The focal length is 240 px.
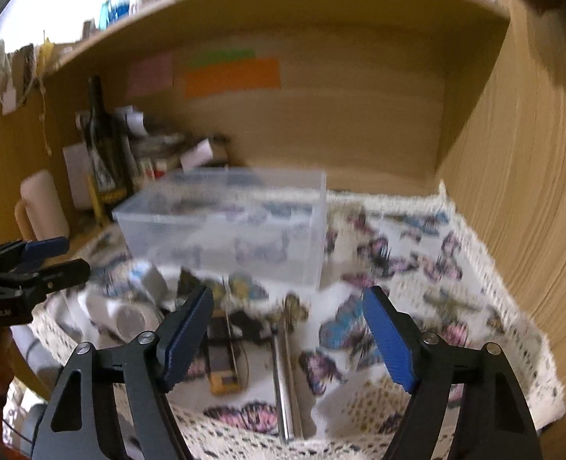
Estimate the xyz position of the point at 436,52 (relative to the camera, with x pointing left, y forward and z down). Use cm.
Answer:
(-28.4, 28.1, -33.1)

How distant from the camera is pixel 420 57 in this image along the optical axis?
299 mm

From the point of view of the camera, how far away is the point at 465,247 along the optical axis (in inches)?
10.65

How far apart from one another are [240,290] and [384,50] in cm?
45.3

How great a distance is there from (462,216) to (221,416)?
15.50 inches

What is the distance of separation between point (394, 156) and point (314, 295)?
0.33 meters

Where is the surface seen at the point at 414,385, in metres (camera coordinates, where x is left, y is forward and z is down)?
(-0.039, 0.052, 0.046)

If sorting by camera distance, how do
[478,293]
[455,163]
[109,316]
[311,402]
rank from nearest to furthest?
1. [311,402]
2. [109,316]
3. [478,293]
4. [455,163]

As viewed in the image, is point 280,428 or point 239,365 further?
point 239,365

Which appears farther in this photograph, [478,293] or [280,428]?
[478,293]

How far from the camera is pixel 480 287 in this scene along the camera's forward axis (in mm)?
215

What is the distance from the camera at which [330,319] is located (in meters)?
0.21

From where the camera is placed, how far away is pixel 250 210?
397 mm

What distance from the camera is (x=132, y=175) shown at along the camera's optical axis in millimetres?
398

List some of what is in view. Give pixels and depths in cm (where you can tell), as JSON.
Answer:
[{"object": "wooden side wall", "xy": [526, 204]}, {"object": "butterfly-print cloth", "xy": [409, 266], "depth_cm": 26.4}, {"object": "yellow-edged gadget", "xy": [224, 364], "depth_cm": 16.1}, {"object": "dark bottle", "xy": [99, 138], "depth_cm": 30.8}, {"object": "clear plastic box", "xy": [231, 224]}]

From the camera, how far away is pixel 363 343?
18.5 centimetres

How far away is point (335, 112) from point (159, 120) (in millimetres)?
372

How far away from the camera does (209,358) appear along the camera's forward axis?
0.17 meters
